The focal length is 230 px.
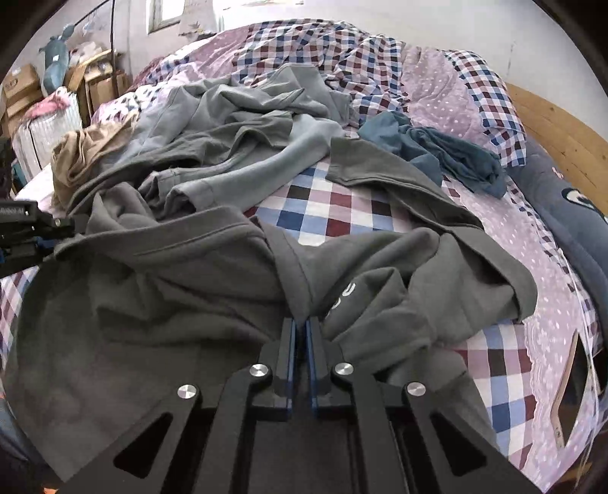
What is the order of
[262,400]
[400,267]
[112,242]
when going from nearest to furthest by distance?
1. [262,400]
2. [112,242]
3. [400,267]

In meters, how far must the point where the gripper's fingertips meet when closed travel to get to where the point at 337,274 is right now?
0.038

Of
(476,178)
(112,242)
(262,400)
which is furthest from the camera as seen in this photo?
(476,178)

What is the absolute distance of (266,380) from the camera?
2.86 inches

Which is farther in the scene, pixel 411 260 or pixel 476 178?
pixel 476 178

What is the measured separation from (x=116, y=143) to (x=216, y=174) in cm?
20.8

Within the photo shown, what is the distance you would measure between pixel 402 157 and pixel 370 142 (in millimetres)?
54

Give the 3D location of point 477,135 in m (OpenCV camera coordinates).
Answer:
(0.458, -0.333, 0.405)

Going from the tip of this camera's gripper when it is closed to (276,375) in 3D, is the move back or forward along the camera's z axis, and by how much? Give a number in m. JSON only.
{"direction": "back", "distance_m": 0.055}

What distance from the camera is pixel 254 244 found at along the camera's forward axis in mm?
129

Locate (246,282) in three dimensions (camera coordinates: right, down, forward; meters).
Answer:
(-0.031, 0.010, 0.131)

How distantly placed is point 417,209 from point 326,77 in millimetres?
512

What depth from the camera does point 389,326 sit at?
0.114m

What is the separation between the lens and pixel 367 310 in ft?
0.408

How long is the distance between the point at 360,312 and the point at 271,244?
0.063m

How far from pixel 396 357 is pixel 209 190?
197 mm

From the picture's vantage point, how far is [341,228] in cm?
23.5

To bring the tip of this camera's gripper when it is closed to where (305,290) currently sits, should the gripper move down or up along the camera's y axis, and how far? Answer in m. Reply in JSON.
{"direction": "up", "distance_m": 0.022}

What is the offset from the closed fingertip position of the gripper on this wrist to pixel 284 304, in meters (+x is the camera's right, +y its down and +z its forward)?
(-0.010, -0.012, 0.009)

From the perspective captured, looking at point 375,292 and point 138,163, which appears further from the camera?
point 138,163

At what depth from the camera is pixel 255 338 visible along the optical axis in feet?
0.427

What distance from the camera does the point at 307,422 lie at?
110 mm

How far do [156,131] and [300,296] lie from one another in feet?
1.351

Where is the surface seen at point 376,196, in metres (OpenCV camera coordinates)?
(0.095, -0.084, 0.272)

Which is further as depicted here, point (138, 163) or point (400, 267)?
point (138, 163)

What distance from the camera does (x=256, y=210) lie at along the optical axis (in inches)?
9.41

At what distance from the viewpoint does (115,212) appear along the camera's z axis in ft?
0.499
